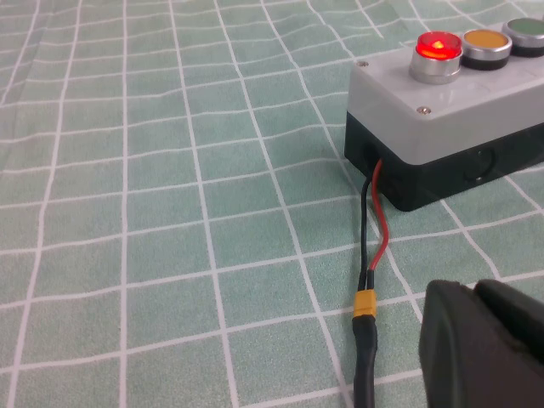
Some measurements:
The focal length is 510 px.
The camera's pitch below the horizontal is 43°.
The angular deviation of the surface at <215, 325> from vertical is 90°.
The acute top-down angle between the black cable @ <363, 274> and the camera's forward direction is 11°.
